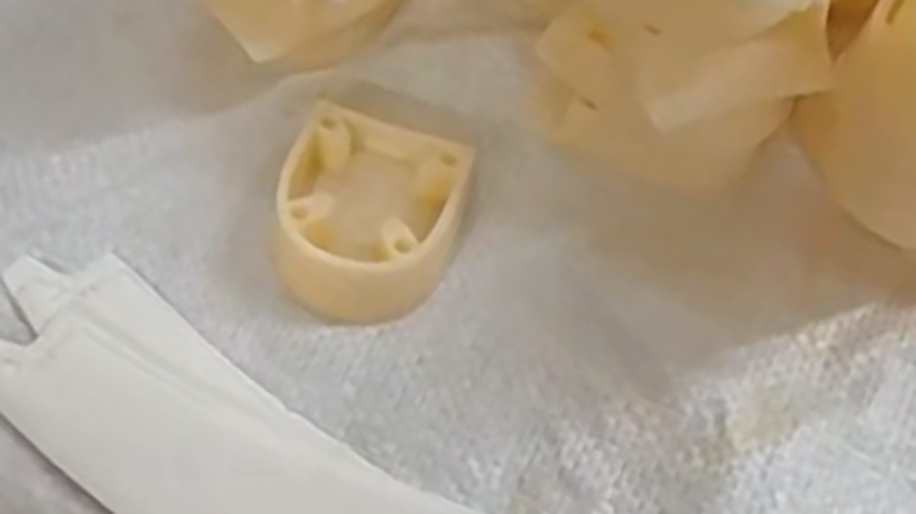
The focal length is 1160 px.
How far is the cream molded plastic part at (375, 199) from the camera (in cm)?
30.0
